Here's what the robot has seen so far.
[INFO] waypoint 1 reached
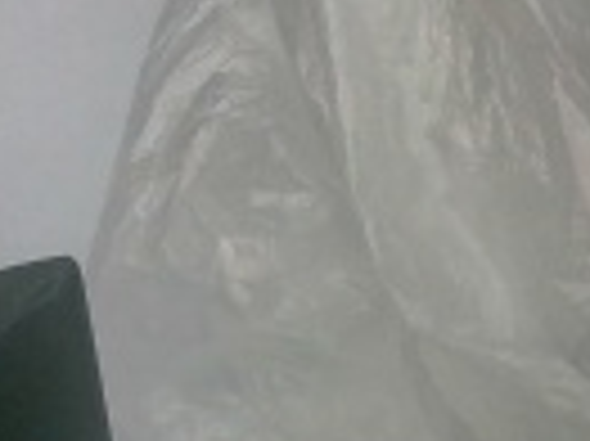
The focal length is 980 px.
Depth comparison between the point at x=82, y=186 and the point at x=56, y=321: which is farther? the point at x=82, y=186
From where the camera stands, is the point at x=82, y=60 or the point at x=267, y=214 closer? the point at x=267, y=214
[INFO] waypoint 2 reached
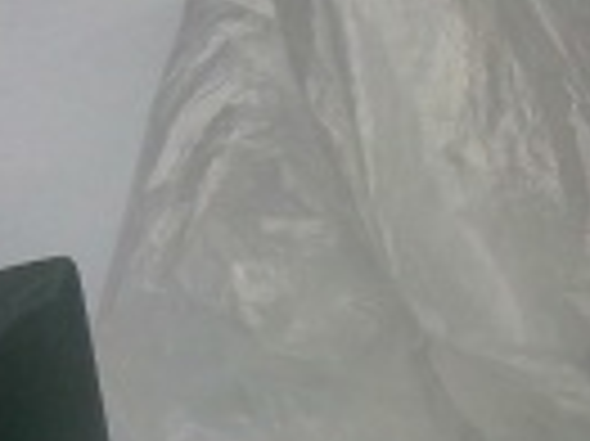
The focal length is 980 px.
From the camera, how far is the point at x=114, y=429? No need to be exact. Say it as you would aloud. eighteen centimetres
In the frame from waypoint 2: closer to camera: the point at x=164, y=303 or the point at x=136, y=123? the point at x=164, y=303
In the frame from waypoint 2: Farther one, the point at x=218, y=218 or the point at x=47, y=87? the point at x=47, y=87
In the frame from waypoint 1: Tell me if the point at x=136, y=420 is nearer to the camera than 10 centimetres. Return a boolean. false
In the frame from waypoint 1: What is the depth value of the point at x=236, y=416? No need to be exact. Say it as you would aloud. seventeen centimetres
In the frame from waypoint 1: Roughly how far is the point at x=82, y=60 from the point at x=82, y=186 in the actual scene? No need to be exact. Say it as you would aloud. five centimetres
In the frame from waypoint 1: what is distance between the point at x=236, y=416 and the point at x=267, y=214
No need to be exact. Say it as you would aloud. three centimetres
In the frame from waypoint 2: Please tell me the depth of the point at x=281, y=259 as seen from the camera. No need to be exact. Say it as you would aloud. seventeen centimetres
